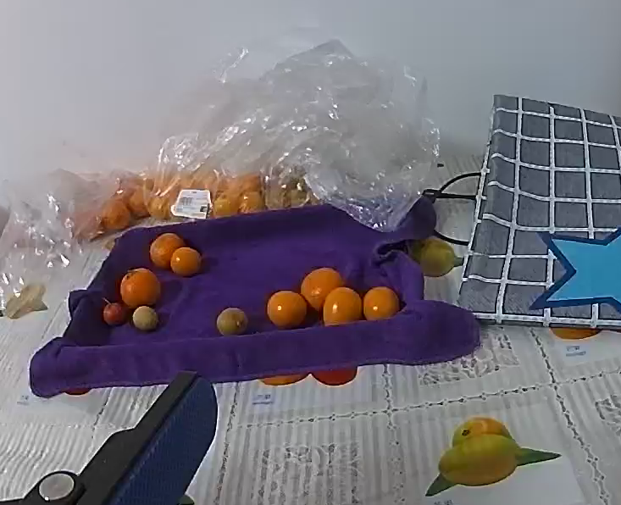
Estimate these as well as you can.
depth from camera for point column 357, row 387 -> 39.3 cm
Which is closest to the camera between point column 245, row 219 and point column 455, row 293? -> Point column 455, row 293
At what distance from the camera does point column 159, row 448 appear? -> 9.2 cm
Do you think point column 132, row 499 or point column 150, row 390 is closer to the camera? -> Point column 132, row 499
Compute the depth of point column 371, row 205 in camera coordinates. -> 54.5 cm
